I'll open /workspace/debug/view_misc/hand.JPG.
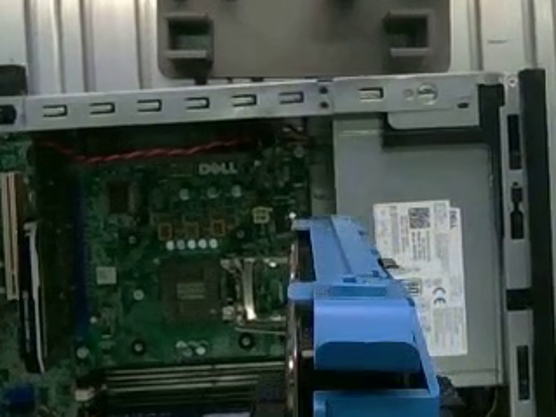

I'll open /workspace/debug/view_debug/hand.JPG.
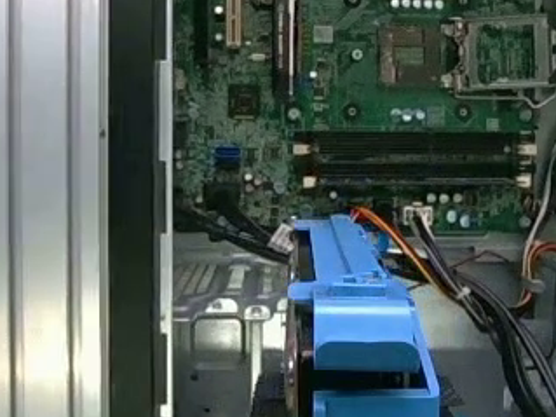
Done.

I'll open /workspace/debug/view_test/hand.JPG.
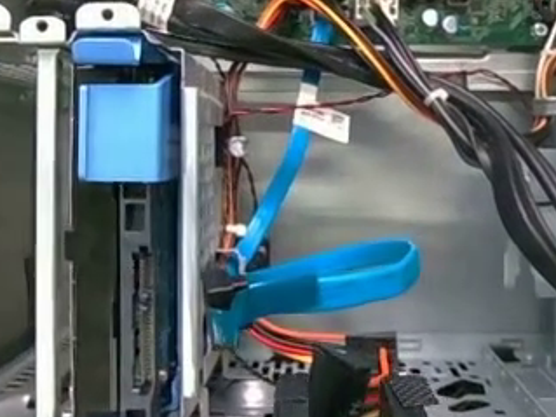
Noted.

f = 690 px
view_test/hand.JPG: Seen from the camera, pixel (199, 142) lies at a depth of 20 centimeters.
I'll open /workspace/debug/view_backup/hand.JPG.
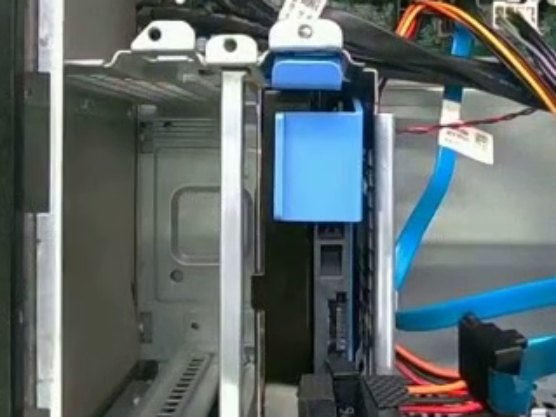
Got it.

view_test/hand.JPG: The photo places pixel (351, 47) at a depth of 28 centimeters.
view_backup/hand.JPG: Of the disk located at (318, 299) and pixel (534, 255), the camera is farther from pixel (534, 255).
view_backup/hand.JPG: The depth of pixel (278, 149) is 16 centimeters.
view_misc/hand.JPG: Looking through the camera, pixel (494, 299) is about 34 centimeters away.
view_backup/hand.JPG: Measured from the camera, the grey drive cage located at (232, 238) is 17 centimeters away.
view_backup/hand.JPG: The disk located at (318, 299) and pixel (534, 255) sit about 18 centimeters from each other.
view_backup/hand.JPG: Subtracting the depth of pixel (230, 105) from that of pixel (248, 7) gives 7 centimeters.
